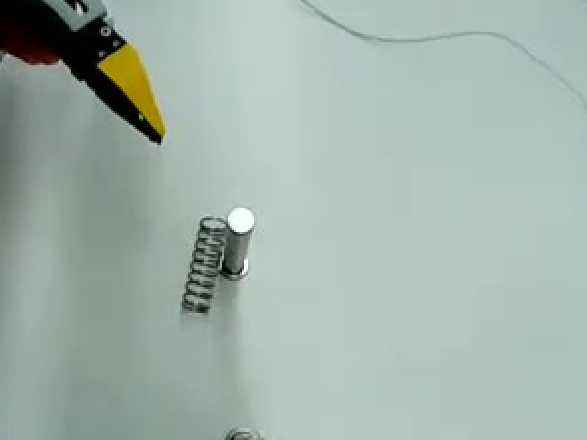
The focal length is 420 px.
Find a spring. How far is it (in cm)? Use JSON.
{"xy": [213, 232], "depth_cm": 23.0}
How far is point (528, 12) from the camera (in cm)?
39.7
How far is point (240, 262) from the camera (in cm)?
21.1
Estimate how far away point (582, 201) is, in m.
0.29
